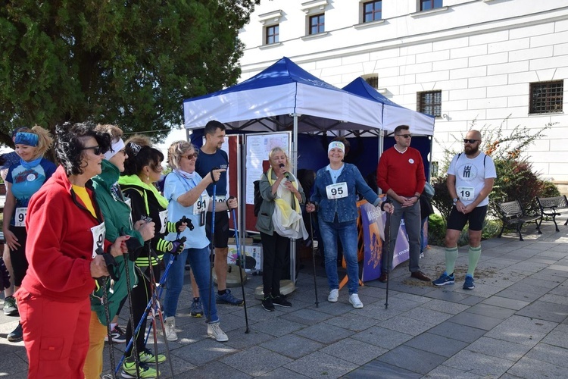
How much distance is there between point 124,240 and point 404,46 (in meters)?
18.8

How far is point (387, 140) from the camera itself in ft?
33.1

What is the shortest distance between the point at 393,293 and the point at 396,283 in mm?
478

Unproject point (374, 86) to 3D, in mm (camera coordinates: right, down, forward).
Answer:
(4041, -4616, 20312)

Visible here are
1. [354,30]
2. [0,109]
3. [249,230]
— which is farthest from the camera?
[354,30]

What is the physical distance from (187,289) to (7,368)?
2.39m

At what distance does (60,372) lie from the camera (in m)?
2.09

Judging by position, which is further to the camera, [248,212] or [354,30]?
[354,30]

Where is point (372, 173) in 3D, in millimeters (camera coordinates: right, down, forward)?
(1643, -301, 8398)

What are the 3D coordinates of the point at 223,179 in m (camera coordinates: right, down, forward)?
(-0.66, -0.11, 4.96)

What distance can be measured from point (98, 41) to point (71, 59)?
0.74 m

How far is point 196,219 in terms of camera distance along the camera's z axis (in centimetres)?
391

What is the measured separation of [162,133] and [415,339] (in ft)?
24.2

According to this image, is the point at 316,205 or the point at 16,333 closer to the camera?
the point at 16,333

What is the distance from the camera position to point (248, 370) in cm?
341

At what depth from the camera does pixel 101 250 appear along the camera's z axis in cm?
208

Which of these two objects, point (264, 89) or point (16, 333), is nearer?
point (16, 333)

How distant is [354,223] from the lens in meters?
5.07

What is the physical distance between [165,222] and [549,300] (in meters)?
4.51

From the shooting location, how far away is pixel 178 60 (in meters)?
9.05

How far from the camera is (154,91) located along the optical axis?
897cm

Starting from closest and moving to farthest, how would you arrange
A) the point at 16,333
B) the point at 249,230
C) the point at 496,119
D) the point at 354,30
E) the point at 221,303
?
the point at 16,333 → the point at 221,303 → the point at 249,230 → the point at 496,119 → the point at 354,30

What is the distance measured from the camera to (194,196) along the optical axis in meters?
3.70
